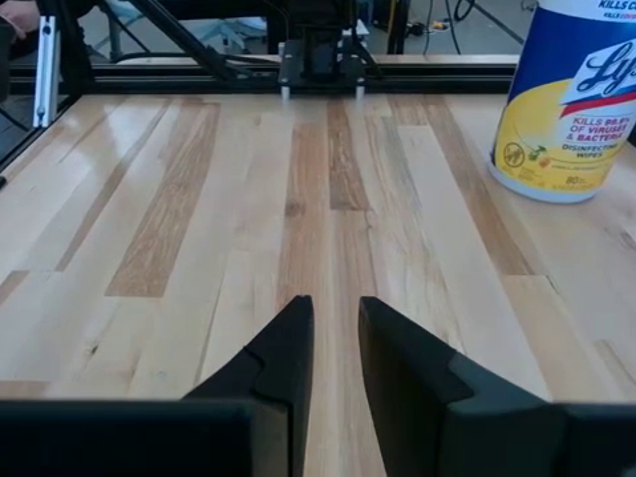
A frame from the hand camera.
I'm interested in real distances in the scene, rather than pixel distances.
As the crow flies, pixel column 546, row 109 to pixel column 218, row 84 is 44.1 cm.
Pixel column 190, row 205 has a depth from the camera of 41.6 cm.
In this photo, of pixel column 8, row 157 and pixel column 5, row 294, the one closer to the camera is pixel column 5, row 294.
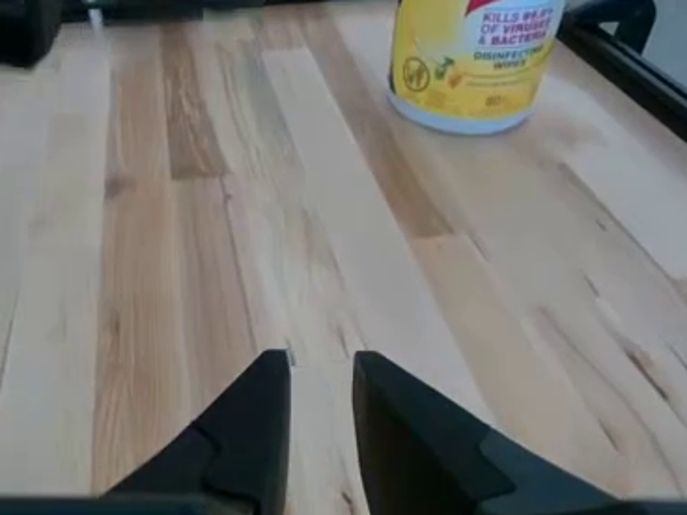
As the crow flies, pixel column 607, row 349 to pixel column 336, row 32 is 39.4 cm.
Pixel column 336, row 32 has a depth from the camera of 57.8 cm.
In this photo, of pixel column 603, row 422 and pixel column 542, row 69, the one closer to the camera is pixel column 603, row 422.
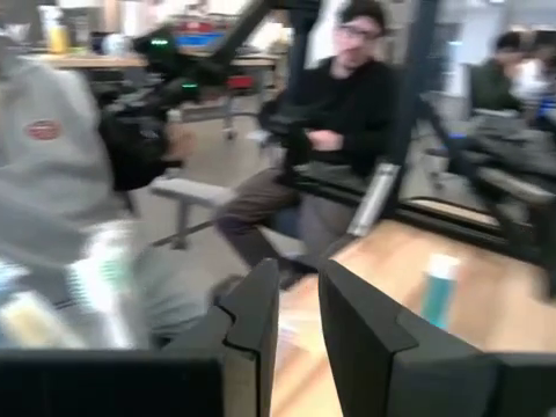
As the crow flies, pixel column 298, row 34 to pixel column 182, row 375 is 80.9 cm.
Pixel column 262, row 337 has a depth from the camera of 6.5 cm.
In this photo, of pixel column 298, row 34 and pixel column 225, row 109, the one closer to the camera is pixel column 298, row 34.
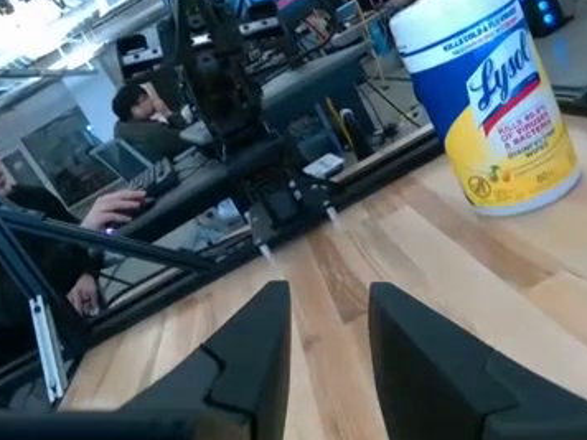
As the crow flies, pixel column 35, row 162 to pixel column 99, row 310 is 477.3 cm.
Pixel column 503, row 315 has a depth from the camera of 39.4 cm.
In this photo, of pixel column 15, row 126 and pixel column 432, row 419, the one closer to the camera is pixel column 432, row 419.
